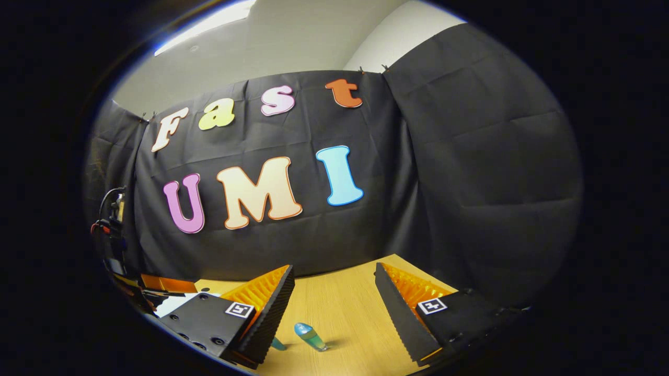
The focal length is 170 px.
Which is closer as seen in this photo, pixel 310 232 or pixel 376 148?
pixel 310 232

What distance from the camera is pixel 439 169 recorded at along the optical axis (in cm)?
71.5

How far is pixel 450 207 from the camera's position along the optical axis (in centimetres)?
68.2

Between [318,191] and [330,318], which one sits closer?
[330,318]

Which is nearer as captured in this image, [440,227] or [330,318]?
[330,318]

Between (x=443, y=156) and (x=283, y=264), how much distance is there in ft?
3.155

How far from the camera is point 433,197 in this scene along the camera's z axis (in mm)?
777

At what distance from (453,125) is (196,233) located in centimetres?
136.4

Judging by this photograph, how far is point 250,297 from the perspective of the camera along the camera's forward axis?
0.081 m

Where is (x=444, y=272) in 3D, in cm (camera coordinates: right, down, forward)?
(65.0, 53.5, 72.9)

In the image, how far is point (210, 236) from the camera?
0.598 meters

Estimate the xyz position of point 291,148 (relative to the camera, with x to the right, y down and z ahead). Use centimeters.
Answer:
(-21.4, -24.7, 76.4)

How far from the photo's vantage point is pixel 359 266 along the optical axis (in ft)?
2.446

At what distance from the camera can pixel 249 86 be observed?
0.745 meters

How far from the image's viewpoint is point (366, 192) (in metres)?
0.779

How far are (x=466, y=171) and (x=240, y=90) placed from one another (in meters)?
1.339

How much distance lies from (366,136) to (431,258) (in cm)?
90.0
